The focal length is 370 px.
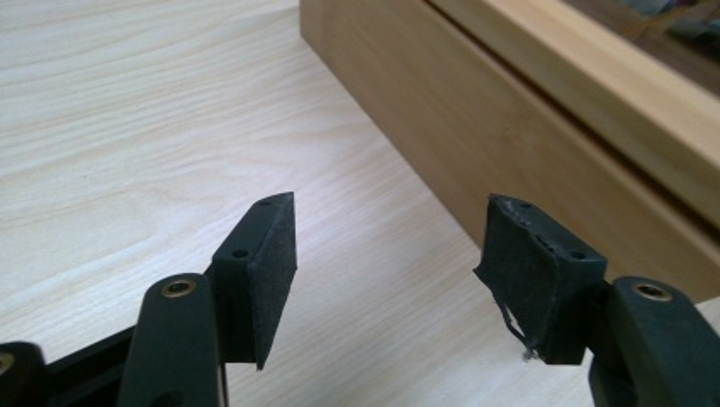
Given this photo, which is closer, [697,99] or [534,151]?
[697,99]

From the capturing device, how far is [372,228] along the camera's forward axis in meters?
0.17

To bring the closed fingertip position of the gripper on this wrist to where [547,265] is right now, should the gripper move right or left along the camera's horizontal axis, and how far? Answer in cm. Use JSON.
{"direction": "right", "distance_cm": 2.8}

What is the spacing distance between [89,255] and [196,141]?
6.9 centimetres

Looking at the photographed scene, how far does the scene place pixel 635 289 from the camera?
0.06 metres

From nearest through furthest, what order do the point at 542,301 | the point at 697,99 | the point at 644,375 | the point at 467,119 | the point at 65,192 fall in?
1. the point at 644,375
2. the point at 542,301
3. the point at 697,99
4. the point at 467,119
5. the point at 65,192

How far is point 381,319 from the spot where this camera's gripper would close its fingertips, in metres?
0.05

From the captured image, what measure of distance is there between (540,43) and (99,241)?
0.18 m

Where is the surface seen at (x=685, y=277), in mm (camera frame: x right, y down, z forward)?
(85, 19, 95)

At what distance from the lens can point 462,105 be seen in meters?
0.14

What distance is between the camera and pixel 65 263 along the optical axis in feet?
0.47

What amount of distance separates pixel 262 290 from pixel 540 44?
0.10 m

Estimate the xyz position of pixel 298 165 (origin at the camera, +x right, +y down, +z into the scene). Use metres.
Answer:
(-0.031, -0.019, 0.182)

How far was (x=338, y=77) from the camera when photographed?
8.56 inches

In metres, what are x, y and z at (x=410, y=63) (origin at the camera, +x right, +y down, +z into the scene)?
(0.021, -0.060, 0.157)

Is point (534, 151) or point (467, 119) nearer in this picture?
point (534, 151)

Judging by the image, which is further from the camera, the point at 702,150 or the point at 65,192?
the point at 65,192

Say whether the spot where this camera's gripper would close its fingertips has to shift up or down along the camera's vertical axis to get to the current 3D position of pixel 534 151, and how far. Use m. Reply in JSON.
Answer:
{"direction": "up", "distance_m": 0.024}

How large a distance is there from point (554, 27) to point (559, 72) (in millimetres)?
17

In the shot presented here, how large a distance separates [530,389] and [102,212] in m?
0.19

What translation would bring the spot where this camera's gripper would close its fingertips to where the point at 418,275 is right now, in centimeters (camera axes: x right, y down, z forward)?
(1.5, 2.3, 4.4)

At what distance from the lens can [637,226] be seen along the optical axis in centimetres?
10.0

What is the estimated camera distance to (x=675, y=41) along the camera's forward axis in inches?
5.54

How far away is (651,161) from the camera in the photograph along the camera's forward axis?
92 mm

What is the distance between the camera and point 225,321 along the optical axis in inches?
2.81

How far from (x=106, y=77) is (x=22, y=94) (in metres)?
0.04

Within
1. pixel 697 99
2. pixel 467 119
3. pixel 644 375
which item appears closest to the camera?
pixel 644 375
